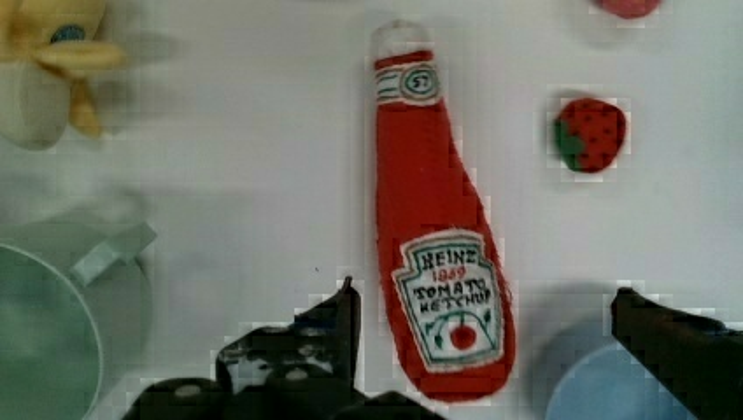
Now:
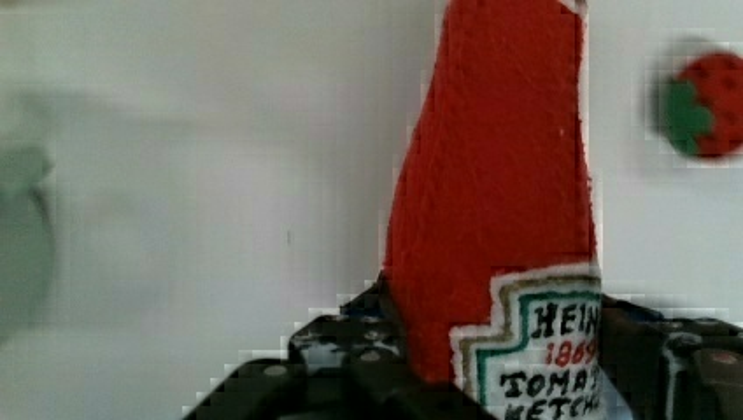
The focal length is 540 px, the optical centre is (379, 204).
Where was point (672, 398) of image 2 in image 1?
on the gripper
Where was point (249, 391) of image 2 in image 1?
on the gripper
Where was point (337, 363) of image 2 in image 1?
on the gripper
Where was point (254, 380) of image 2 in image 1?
on the gripper
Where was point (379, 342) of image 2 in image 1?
on the gripper
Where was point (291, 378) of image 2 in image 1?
on the gripper
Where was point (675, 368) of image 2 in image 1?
on the gripper
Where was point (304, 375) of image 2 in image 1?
on the gripper
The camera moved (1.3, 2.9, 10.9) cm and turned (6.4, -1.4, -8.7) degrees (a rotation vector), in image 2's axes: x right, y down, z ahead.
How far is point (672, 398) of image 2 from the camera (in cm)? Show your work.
In image 1: it moves with the camera, so can't triangulate
Depth by eye ≈ 11.7 cm
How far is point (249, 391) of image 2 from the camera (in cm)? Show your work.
In image 1: it moves with the camera, so can't triangulate
Depth by eye ≈ 9.7 cm
